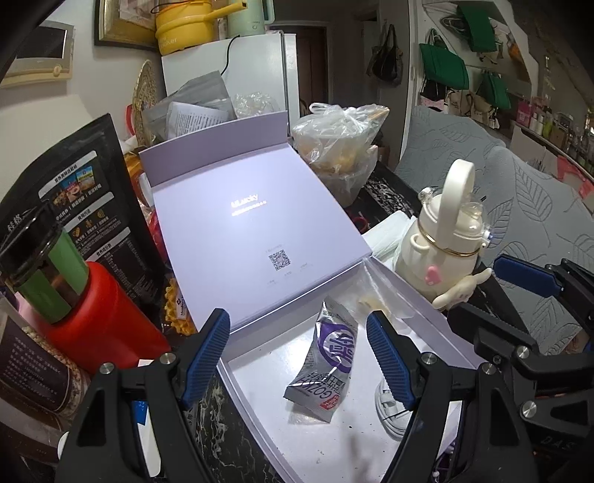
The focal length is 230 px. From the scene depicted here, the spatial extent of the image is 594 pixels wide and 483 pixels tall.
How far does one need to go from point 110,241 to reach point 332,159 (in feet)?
1.127

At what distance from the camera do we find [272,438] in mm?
171

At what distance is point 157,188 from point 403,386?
329 millimetres

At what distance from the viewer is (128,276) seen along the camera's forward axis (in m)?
0.227

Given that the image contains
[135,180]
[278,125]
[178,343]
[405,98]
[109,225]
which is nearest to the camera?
[109,225]

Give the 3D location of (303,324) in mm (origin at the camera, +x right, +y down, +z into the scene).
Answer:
(10, 90, 270)

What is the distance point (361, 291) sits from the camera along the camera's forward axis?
10.08 inches

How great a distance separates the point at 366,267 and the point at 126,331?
271mm

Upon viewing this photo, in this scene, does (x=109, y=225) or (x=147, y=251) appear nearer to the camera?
(x=109, y=225)

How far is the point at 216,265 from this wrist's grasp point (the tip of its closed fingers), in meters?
0.135

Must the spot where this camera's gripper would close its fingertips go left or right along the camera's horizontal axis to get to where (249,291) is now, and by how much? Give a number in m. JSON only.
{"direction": "left", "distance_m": 0.048}

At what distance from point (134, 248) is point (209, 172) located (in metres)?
0.143

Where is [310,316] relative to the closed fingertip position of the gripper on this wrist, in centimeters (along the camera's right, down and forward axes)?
(1.9, 4.6, 14.4)

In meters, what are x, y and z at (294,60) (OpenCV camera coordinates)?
(-0.004, -0.718, 0.632)

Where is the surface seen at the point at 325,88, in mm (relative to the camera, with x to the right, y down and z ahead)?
(479, -2620, 2959)

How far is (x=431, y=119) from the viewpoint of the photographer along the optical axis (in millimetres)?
644

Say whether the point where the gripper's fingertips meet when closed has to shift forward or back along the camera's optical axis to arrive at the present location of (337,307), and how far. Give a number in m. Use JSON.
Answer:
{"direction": "forward", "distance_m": 0.117}

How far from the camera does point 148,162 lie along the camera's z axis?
0.236m

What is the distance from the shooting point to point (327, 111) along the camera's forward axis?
332mm

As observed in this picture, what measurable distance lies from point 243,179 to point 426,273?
9.88 inches

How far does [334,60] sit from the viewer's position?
248.4 centimetres

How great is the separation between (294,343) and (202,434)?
15.7cm

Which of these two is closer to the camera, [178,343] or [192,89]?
[178,343]

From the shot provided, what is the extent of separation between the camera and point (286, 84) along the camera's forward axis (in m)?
0.696

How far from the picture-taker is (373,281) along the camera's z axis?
255mm

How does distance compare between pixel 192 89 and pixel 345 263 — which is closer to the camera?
pixel 345 263

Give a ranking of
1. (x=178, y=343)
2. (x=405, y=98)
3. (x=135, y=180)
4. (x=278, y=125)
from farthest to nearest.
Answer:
(x=405, y=98) → (x=135, y=180) → (x=278, y=125) → (x=178, y=343)
